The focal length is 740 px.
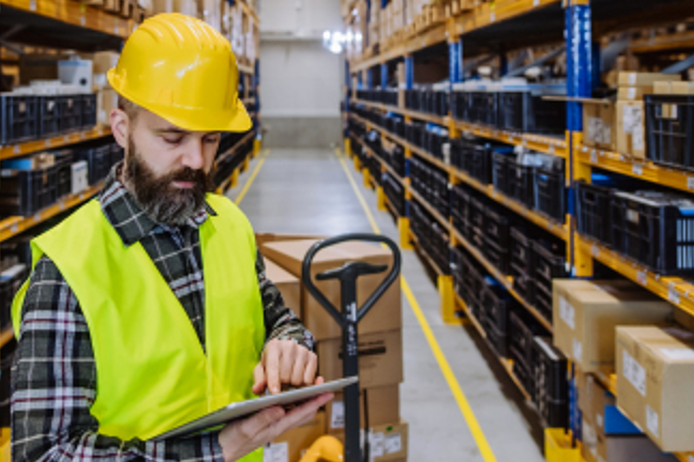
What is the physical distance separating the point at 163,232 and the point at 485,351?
4.65m

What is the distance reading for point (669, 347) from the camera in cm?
277

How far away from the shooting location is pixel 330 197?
42.1 ft

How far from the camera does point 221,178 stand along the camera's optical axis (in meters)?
11.3

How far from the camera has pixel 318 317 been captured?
3441mm

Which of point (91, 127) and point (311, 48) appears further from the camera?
point (311, 48)

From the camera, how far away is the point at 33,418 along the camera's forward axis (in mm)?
1379

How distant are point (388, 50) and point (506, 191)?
653 centimetres

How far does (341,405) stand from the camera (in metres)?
3.54

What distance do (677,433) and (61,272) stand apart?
213 cm

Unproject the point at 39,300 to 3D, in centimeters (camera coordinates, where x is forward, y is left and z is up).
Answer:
(140, 60, -14)

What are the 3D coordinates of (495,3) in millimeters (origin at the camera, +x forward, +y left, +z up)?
(4811, -940, 1466)

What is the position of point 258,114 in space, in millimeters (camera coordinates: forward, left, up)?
(20737, 2547, 3330)

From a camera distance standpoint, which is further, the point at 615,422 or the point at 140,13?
the point at 140,13

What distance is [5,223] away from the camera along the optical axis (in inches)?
140

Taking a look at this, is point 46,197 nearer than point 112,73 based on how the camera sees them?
No

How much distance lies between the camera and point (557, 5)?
14.5 feet

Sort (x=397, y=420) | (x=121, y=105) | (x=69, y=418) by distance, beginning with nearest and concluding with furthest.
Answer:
(x=69, y=418) → (x=121, y=105) → (x=397, y=420)

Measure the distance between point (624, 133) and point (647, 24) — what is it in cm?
332

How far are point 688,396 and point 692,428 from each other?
0.36ft

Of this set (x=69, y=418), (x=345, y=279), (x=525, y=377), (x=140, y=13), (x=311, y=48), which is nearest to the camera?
(x=69, y=418)

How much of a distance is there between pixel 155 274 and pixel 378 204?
37.1ft

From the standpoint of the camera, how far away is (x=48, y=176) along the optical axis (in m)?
4.13
